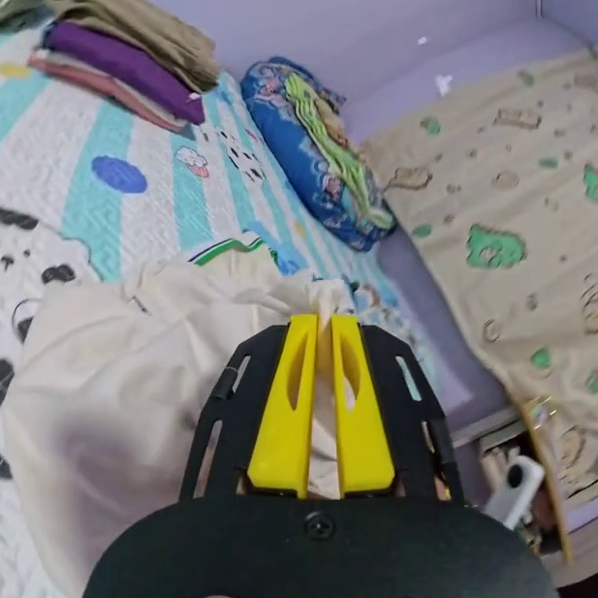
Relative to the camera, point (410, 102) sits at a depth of 148 cm.
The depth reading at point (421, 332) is 123 cm.
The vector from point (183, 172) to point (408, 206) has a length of 114 cm.
